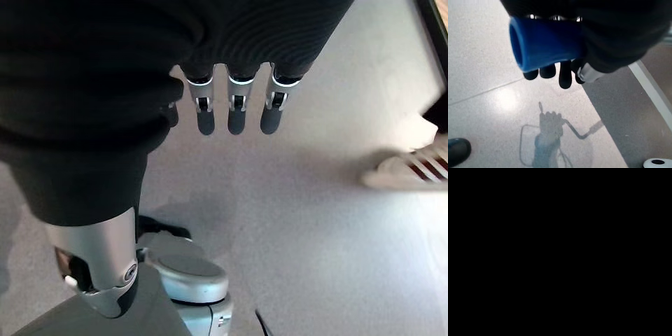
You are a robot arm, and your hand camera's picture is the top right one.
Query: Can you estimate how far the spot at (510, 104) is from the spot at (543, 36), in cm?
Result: 33.2
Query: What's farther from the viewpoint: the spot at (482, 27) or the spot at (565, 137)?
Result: spot at (482, 27)
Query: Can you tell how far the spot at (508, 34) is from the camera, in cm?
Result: 44.1
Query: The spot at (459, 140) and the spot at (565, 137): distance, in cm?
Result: 29.1
